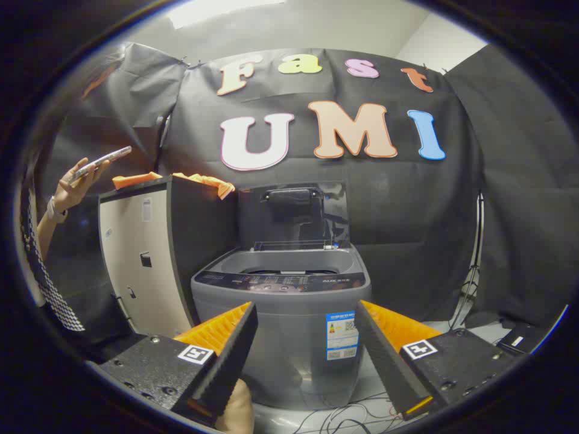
**How far would I have to move to get from the cabinet near (149, 259) to the washing machine near (285, 313) in a straight line? A rough figure will do.**
32 cm

**Distance of the spot at (157, 160) from the lens? A rough figure will do.**
72 cm

**Is the washing machine near (285, 313) in excess of 20 cm from the lens?**
yes

**The spot at (186, 163) is how far from the camera? A rough figure will do.**
71 cm

**What distance is the cabinet near (149, 259) from the camera at? A rough figure will do.**
35 cm

